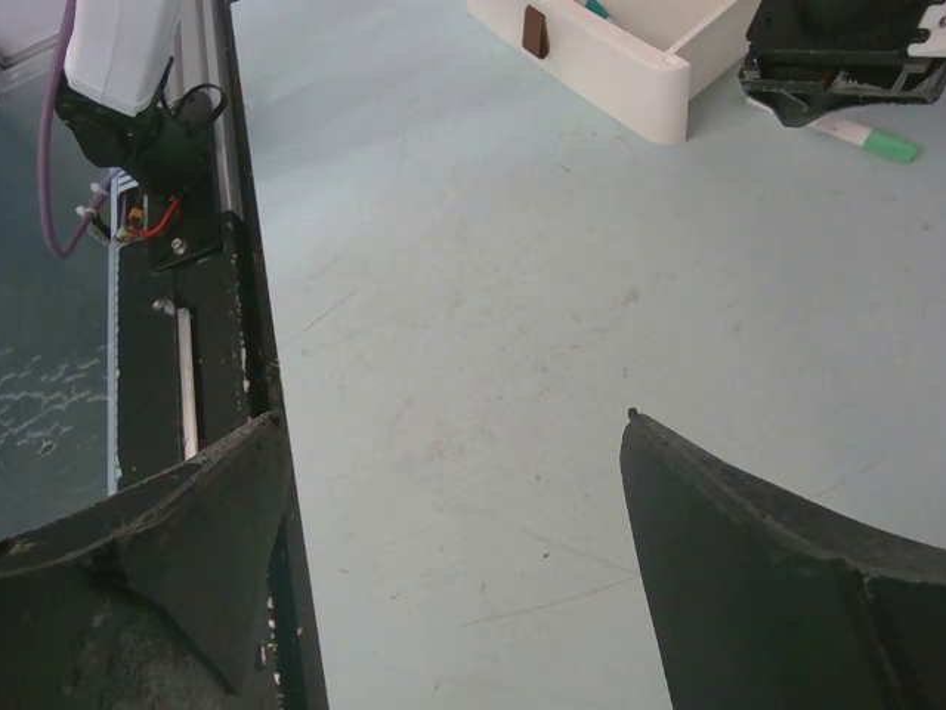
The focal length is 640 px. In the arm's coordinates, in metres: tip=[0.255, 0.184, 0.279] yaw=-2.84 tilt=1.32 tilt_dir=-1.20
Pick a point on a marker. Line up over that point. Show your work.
Marker: pixel (884, 144)
Where the gripper would land: (569, 556)
Error right in the picture ≈ 0.228 m
Error up in the picture ≈ 0.256 m
Picture right, in the arm's axes = (cos(yaw), sin(yaw)) = (cos(-2.84), sin(-2.84)) = (-0.955, -0.297)
Picture up, in the arm's axes = (-sin(yaw), cos(yaw)) = (0.297, -0.955)
Move = error right × picture right + error up × picture up = 0.228 × (-0.955, -0.297) + 0.256 × (0.297, -0.955) = (-0.142, -0.312) m
New position = tip + move = (0.255, 0.184) + (-0.142, -0.312) = (0.113, -0.128) m
Length of the move = √((-0.142)² + (-0.312)²) = 0.343 m
Lined up already (within 0.02 m)? 0.343 ≥ 0.02, so no
